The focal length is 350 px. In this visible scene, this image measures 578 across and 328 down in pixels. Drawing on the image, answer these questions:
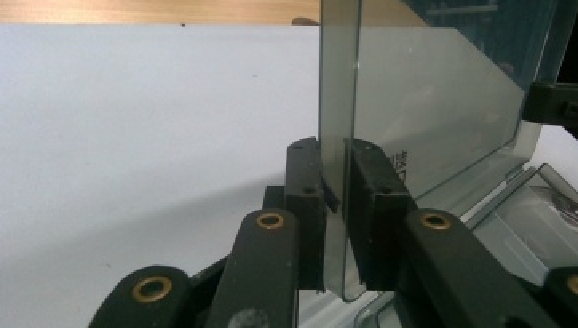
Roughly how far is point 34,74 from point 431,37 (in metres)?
0.178

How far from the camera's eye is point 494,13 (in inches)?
6.95

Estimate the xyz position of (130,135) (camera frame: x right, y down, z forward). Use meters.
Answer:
(-0.071, -0.013, 0.156)

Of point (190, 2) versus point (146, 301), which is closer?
point (146, 301)

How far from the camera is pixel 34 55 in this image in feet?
0.528

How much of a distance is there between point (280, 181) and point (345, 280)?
0.085m

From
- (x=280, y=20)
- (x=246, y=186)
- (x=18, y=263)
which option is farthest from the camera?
(x=280, y=20)

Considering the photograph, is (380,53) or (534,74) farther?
(534,74)

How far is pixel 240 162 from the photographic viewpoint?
172 mm

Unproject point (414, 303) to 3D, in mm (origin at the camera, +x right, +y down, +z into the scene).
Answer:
(26, 28, 70)

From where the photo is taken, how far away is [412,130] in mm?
163

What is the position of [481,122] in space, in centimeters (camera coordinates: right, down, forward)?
(11.3, -2.4, 20.0)

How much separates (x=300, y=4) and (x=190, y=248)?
0.310 m

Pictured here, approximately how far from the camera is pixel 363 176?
3.36 inches

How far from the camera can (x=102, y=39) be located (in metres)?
0.185

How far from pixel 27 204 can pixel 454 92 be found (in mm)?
191

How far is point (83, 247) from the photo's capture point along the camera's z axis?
12.1 cm

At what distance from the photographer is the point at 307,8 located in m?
0.364

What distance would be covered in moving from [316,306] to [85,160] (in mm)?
111

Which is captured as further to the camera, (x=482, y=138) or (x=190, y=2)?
(x=190, y=2)

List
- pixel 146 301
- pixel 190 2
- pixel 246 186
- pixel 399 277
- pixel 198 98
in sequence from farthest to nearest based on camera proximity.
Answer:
pixel 190 2 → pixel 198 98 → pixel 246 186 → pixel 399 277 → pixel 146 301

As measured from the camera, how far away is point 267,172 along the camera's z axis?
17.6 centimetres

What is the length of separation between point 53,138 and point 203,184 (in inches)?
2.44
